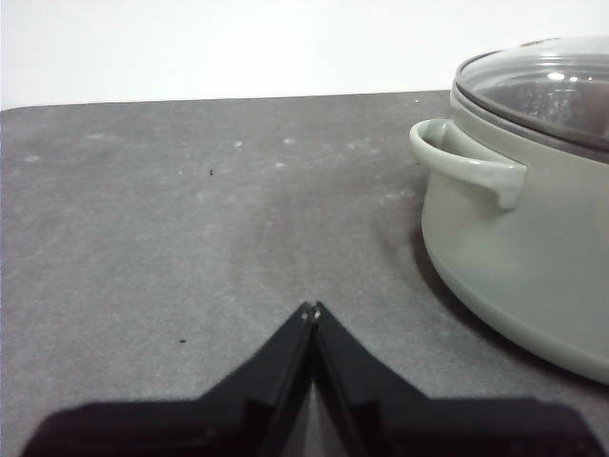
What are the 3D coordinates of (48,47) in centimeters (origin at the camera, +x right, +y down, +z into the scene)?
(-40.0, -27.7, 65.8)

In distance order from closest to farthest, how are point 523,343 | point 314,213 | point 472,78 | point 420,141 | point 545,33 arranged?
1. point 420,141
2. point 523,343
3. point 472,78
4. point 314,213
5. point 545,33

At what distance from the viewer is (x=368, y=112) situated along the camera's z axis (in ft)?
2.128

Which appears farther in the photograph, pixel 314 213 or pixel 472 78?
pixel 314 213

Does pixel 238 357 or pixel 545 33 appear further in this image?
pixel 545 33

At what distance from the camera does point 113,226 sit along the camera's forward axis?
1.267 ft

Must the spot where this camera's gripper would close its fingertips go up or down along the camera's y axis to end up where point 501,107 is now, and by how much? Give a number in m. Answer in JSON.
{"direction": "up", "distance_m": 0.092}

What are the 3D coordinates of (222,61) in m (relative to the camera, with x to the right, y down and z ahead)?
(-0.144, -0.269, 0.696)

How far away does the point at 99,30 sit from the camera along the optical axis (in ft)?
2.147

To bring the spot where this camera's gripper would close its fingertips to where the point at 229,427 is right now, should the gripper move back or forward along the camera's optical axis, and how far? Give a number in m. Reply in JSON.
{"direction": "back", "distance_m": 0.070}

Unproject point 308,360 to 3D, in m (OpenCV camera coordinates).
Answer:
(-0.001, 0.035, 0.115)

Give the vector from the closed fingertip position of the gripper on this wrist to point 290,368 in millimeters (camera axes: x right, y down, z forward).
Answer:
(-5, 0, -32)

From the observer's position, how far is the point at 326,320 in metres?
0.115

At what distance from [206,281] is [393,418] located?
0.283 m

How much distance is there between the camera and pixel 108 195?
1.426ft

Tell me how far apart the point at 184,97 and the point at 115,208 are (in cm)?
36.7

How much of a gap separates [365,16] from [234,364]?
1.992ft

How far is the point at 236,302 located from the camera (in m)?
0.304

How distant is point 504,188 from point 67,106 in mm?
705

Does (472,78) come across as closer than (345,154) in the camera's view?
Yes

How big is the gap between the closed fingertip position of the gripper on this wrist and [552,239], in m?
0.146

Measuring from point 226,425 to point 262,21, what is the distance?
2.332 feet

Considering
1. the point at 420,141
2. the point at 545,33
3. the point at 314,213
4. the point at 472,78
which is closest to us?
the point at 420,141

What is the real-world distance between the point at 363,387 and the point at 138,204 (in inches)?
15.14

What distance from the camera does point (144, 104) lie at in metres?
0.699

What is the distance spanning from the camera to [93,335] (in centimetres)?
27.9

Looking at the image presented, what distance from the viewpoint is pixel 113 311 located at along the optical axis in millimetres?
296
